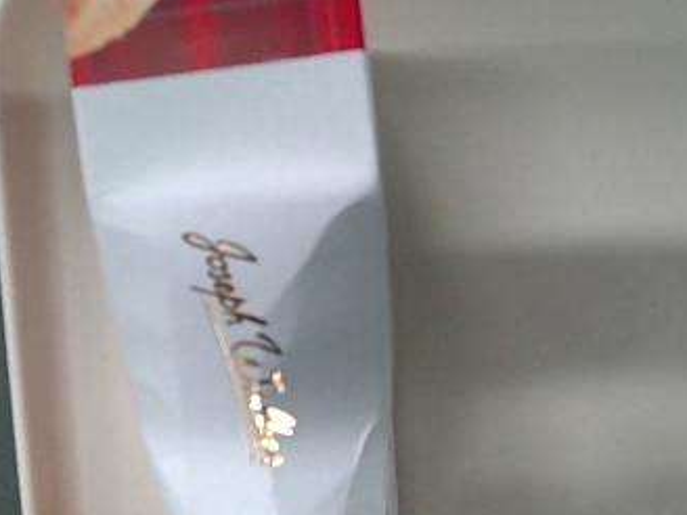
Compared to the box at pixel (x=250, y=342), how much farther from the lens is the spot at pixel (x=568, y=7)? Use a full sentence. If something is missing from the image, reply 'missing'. The spot at pixel (x=568, y=7) is farther from the camera than the box at pixel (x=250, y=342) by 3.2 inches.
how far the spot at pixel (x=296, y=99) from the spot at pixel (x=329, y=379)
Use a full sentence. From the spot at pixel (x=296, y=99) to the spot at pixel (x=329, y=379) it is 1.3 inches.
